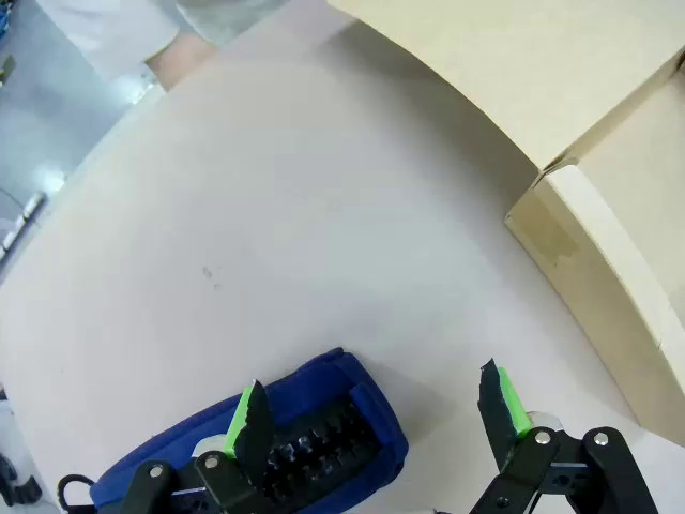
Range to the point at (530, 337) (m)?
0.226 meters
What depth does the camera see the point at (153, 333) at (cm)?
26.8 centimeters
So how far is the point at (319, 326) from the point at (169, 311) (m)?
0.115 meters
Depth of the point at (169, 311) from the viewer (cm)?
26.8 centimeters
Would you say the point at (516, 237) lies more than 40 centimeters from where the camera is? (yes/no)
No
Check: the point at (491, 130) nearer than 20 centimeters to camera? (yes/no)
No
